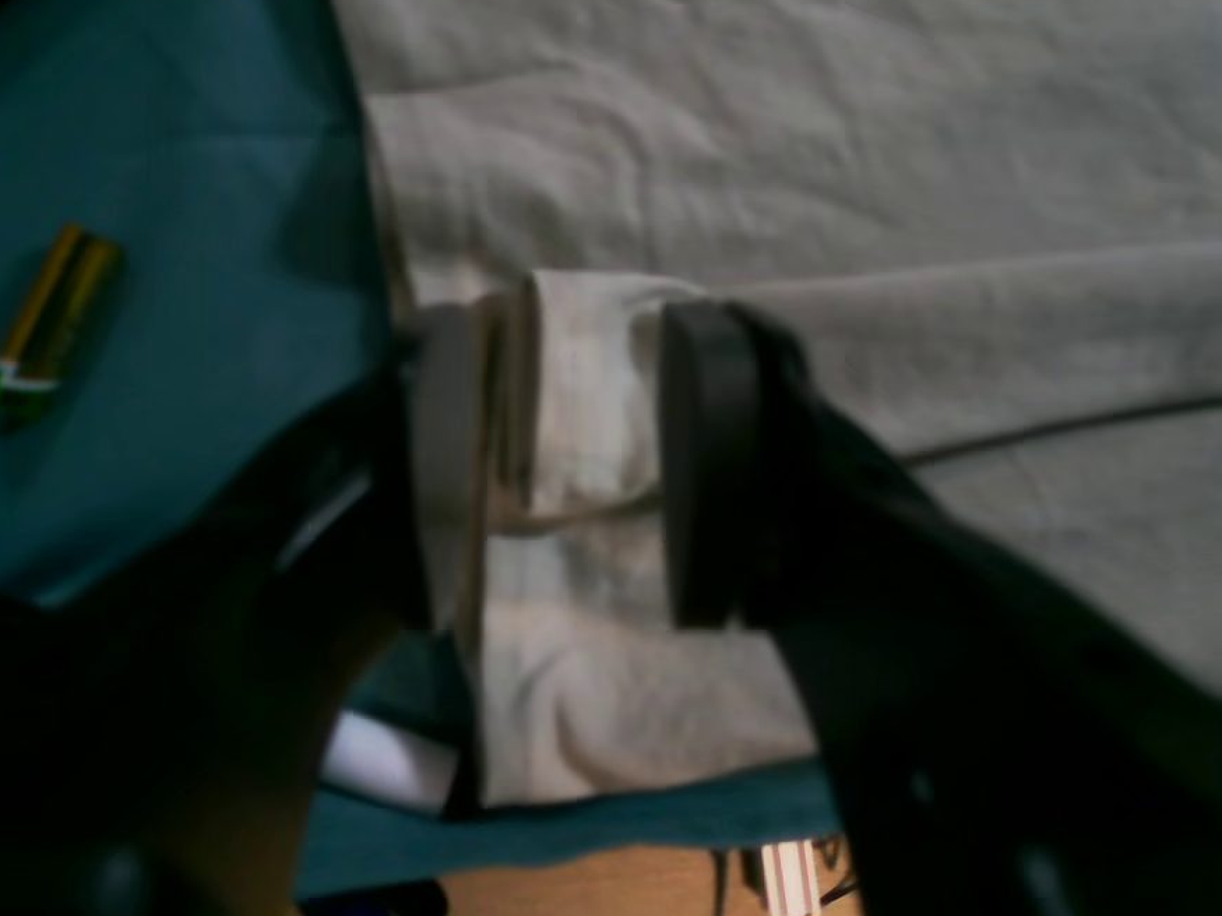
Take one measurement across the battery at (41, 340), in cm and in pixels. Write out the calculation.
Real size ≈ 5.0 cm
Opposite edges: (3, 414), (96, 237)
Size in pixels = sqrt((96 - 3)^2 + (414 - 237)^2) = 200 px
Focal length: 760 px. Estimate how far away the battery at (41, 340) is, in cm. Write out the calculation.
Distance from the camera = focal length * real size / size in pixels = 760 * 5.0 / 200 = 19.0 cm
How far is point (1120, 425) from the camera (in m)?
0.21
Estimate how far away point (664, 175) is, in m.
0.21
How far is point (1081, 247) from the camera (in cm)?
21.0
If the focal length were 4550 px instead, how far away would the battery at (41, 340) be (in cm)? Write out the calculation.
Distance from the camera = focal length * real size / size in pixels = 4550 * 5.0 / 200 = 113.8 cm
